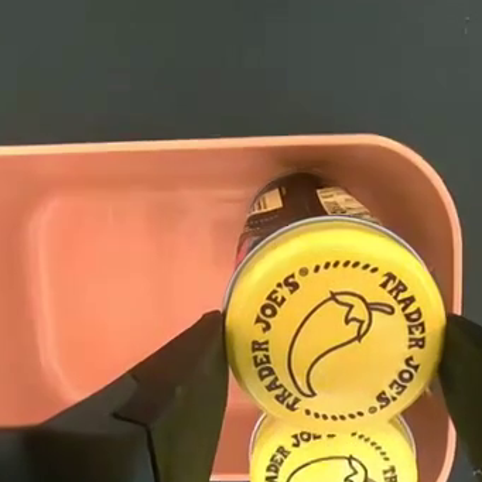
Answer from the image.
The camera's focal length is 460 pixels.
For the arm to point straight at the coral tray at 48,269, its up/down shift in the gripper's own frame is 3 cm down.
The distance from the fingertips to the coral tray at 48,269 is 18 cm.
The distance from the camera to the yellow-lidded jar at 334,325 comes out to 10 cm.
